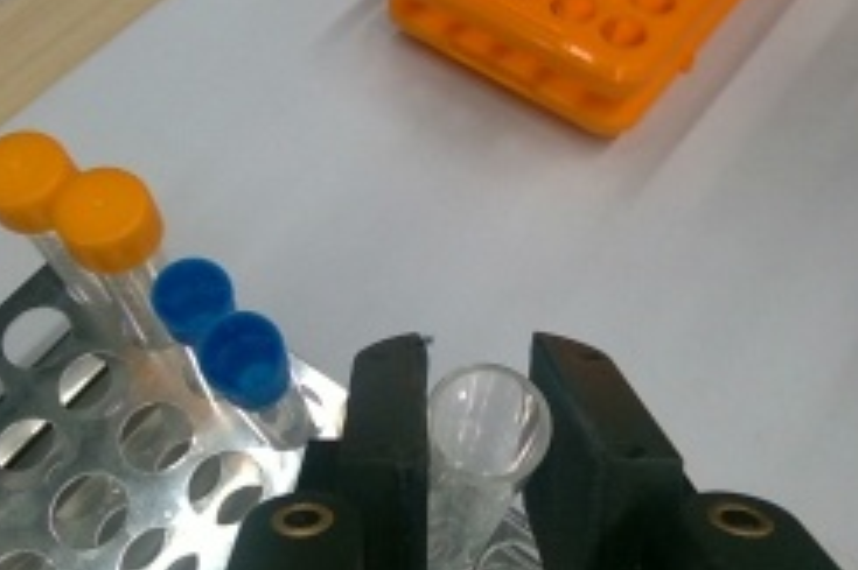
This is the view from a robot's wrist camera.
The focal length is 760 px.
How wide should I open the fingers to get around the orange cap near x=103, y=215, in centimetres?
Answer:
2.3 cm
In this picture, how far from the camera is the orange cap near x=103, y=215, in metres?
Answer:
0.157 m
